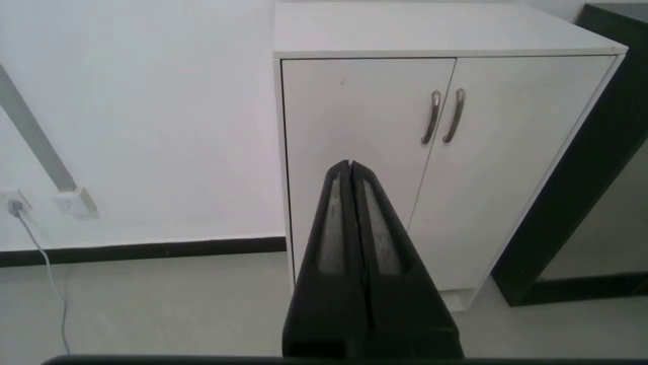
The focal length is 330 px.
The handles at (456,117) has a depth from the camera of 47.4 centimeters.
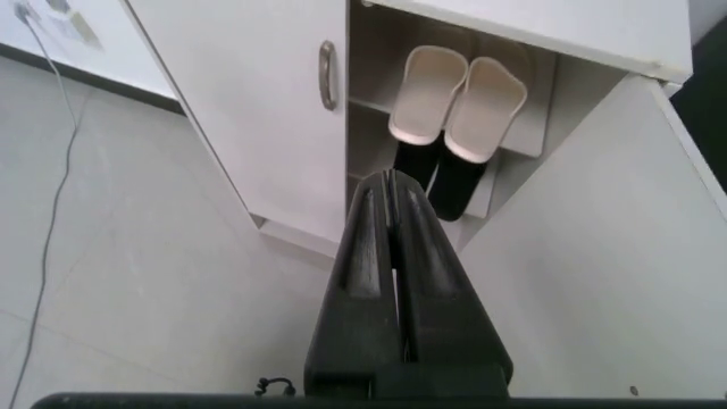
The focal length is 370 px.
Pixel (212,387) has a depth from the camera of 100.3 centimeters.
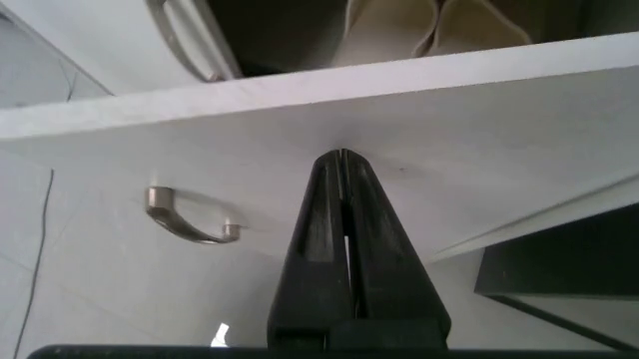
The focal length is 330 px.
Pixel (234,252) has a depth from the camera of 99.6 centimeters.
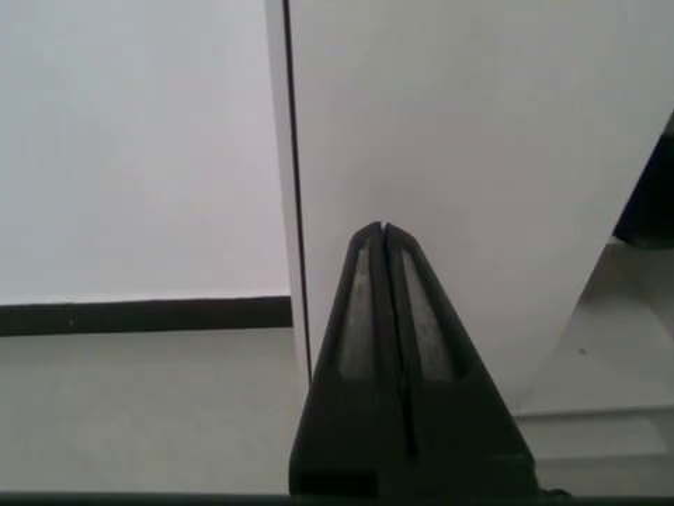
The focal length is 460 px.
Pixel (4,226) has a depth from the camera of 59.4 centimeters.
